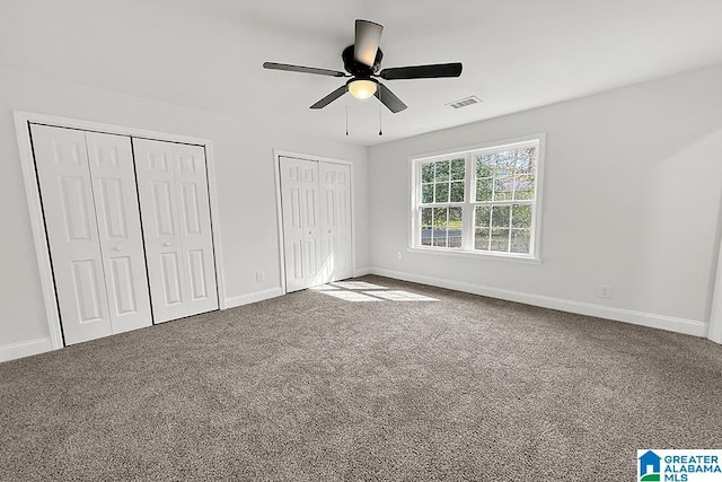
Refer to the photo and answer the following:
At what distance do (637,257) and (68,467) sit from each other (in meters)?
4.61

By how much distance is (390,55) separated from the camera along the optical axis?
2.28 m

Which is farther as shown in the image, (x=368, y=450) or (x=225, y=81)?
(x=225, y=81)

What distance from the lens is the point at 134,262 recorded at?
3.06 meters

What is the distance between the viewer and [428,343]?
2658 millimetres

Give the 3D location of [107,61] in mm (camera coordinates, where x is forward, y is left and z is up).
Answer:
(2283, 2002, 1418)

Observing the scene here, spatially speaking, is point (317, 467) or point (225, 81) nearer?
point (317, 467)

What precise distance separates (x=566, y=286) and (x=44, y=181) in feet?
17.8

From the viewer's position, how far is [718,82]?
2473 millimetres

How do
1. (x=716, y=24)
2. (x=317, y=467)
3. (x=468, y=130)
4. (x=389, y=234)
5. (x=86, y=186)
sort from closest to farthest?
(x=317, y=467), (x=716, y=24), (x=86, y=186), (x=468, y=130), (x=389, y=234)

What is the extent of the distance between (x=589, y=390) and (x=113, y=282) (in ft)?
13.8

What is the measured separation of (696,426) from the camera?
158 centimetres

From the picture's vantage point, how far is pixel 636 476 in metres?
1.30

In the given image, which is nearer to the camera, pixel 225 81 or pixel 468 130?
pixel 225 81

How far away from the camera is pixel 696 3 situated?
68.4 inches

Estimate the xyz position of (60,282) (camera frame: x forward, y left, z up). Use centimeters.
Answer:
(268, 278, -39)

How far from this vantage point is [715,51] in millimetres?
2268

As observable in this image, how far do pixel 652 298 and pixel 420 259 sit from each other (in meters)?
2.72

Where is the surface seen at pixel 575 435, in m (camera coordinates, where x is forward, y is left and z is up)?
(1.55, -1.15, -1.04)

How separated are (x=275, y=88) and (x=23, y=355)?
328 centimetres

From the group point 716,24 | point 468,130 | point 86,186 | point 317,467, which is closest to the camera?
point 317,467

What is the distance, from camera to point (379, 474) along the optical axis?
1.34m

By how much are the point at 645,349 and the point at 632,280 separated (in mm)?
839
